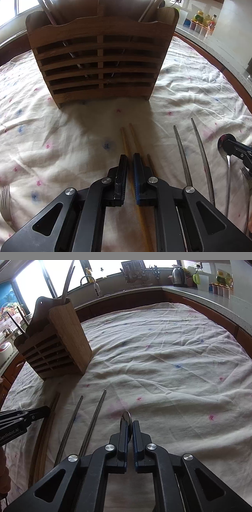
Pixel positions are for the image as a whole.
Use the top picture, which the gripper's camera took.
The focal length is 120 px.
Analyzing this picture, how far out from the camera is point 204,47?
0.366 meters

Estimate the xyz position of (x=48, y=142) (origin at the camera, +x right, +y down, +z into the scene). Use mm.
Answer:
(-96, 20, 124)

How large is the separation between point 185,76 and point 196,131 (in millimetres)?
147

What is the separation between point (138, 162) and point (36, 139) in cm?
13.0

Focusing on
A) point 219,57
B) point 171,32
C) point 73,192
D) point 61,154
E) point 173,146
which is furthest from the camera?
point 219,57

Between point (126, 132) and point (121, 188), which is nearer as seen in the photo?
point (121, 188)

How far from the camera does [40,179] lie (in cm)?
9.9

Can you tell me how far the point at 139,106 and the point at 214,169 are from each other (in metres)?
0.146

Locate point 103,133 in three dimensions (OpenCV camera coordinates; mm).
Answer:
(-26, 9, 139)

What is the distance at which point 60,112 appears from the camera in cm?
14.8

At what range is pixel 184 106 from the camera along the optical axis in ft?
0.595

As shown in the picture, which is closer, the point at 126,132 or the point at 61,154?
the point at 61,154

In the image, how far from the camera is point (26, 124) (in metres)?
0.131

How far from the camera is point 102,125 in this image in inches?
5.71

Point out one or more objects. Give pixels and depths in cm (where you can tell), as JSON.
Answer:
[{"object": "wooden chopsticks", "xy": [125, 142], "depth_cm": 13.7}, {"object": "fork", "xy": [5, 203]}, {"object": "tablecloth", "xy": [37, 120], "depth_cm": 13.7}, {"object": "wooden holder", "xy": [101, 58], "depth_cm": 10.9}, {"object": "spoon", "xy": [229, 174]}]

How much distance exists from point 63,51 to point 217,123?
0.831 ft

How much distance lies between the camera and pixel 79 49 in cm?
9.3

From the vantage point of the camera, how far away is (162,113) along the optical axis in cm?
16.8
